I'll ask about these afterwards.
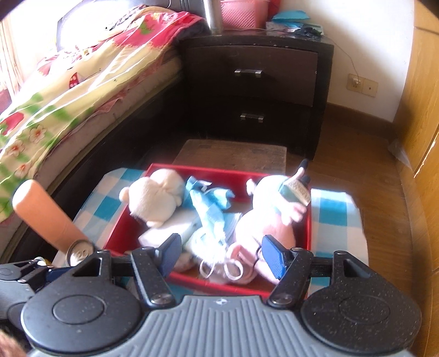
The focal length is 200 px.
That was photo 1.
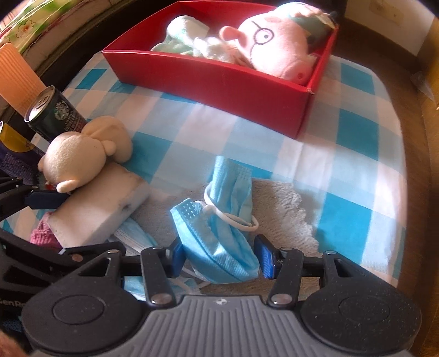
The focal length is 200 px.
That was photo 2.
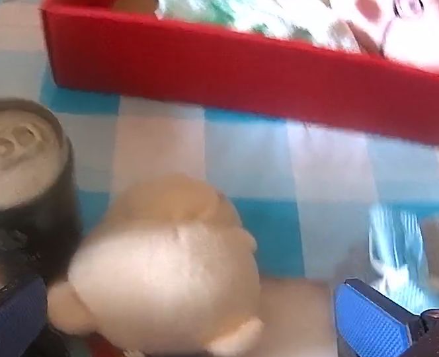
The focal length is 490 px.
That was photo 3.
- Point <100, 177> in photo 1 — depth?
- 49.5 cm
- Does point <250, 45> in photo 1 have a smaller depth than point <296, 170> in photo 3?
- no
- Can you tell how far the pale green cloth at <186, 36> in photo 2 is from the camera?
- 19.2 cm
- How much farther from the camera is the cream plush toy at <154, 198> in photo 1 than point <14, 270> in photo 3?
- 8.6 cm
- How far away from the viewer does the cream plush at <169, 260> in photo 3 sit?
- 19.7 cm
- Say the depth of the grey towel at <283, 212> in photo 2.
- 16.6 cm
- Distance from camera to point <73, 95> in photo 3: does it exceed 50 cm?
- no
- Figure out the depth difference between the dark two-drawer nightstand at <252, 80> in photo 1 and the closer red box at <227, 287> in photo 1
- 41.1 cm
